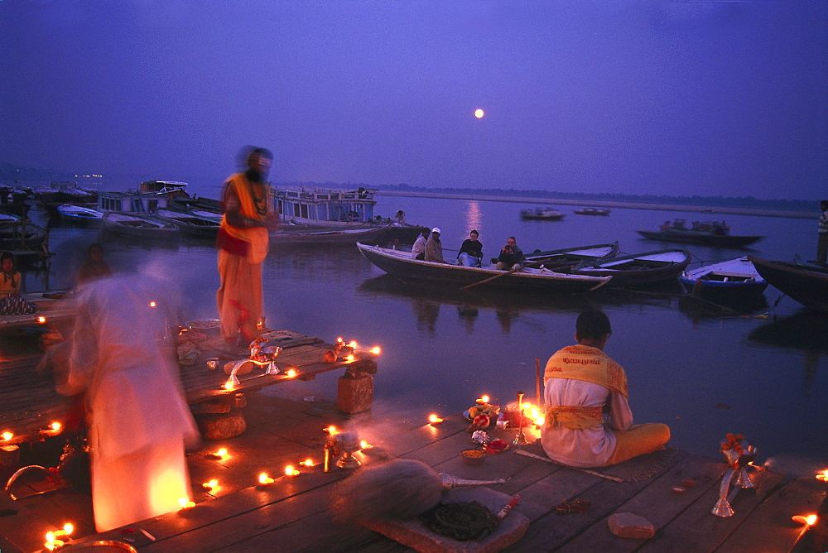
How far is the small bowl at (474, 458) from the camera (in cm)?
381.8
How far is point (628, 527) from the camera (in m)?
2.920
